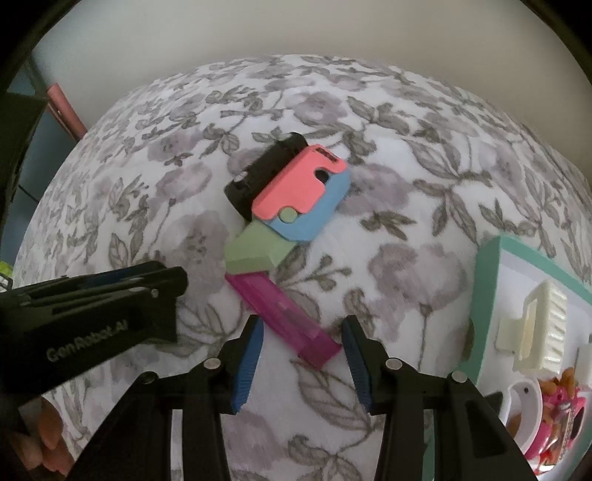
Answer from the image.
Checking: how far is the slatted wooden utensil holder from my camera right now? no slatted wooden utensil holder visible
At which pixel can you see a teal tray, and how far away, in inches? [485, 296], 3.9 in
